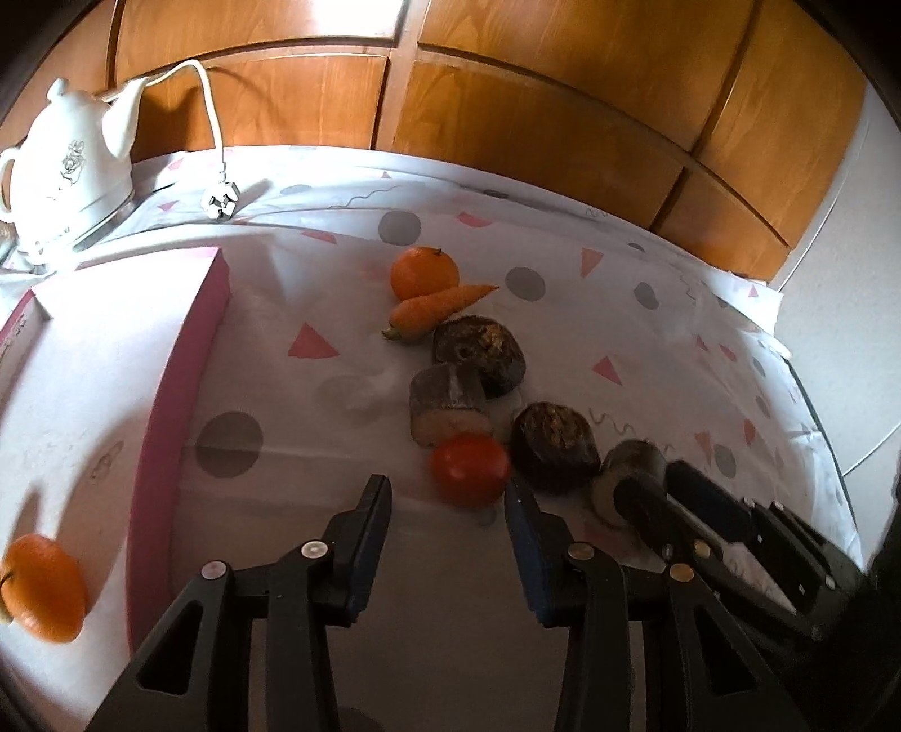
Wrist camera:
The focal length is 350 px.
In a y-up frame laid over the photo, is the y component of the offset vector from the red tomato seen at (471, 466) toward the carrot positive or negative?
positive
If a horizontal line sweeps up the photo from its bottom edge, which would it touch first, the carrot or the red tomato seen at (471, 466)?
the red tomato
